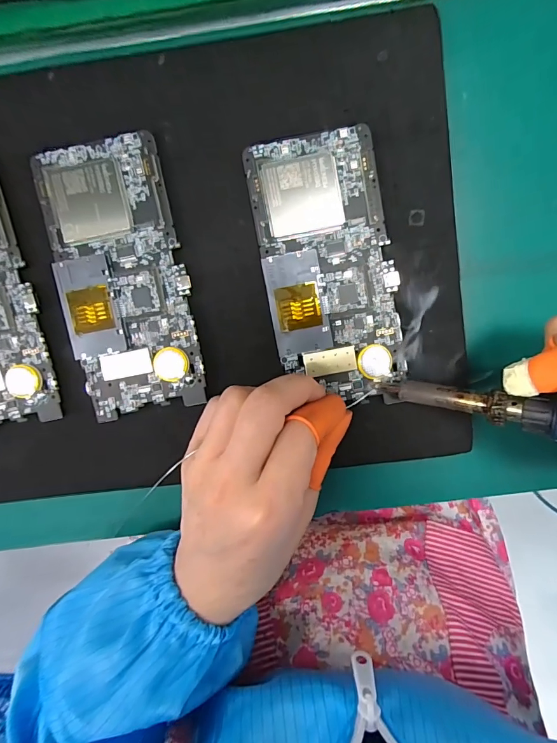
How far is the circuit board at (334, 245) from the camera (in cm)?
21.9
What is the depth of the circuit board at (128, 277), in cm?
21.9
